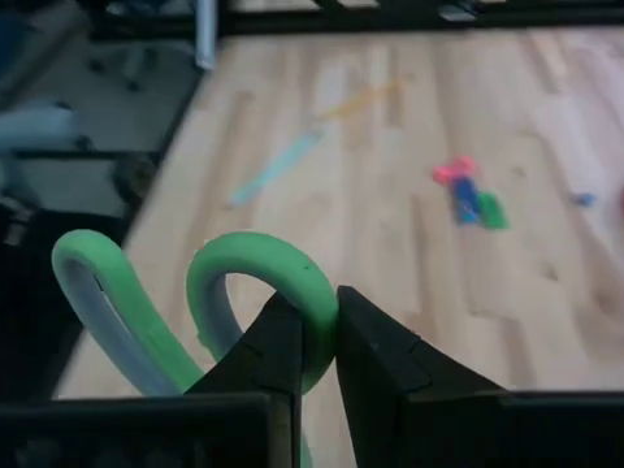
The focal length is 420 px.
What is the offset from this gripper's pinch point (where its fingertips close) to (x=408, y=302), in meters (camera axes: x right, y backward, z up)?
(0.088, -0.299, -0.047)

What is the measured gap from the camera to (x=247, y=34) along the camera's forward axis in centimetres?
78.4

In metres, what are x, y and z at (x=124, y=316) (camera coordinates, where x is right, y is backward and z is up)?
(-0.053, -0.117, -0.023)

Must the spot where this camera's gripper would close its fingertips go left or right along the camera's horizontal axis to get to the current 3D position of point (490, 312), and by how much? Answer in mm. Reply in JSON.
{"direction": "right", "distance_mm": 160}

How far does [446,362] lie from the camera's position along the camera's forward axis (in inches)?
2.71

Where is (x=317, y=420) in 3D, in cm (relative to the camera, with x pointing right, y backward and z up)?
(0.4, -34.1, -15.0)

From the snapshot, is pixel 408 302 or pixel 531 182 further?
pixel 531 182

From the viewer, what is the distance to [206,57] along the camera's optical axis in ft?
2.345

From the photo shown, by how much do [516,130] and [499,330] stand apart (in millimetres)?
300

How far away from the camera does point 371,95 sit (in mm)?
634

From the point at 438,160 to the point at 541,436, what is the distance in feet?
1.728

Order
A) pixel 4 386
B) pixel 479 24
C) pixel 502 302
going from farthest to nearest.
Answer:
pixel 479 24, pixel 4 386, pixel 502 302

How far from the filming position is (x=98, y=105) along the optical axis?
2170 mm

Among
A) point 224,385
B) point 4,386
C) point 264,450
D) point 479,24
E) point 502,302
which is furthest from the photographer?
point 479,24

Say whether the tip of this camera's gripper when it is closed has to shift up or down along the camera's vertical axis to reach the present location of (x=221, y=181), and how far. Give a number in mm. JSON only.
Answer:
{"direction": "up", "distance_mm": 84}

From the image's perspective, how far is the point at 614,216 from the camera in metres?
0.466

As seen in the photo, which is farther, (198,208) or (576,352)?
(198,208)

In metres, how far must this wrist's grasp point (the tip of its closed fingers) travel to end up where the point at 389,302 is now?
0.311

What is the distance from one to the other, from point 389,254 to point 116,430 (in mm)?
423

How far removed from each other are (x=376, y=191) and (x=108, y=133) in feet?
6.215

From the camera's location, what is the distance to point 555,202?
19.04 inches

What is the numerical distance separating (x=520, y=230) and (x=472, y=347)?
0.502 feet

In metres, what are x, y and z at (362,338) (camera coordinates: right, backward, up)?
(0.009, -0.078, -0.019)

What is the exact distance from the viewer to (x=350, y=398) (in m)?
0.088

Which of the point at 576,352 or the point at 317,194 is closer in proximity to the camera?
the point at 576,352

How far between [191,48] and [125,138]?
4.527 ft

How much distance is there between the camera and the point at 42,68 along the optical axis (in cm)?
248.3
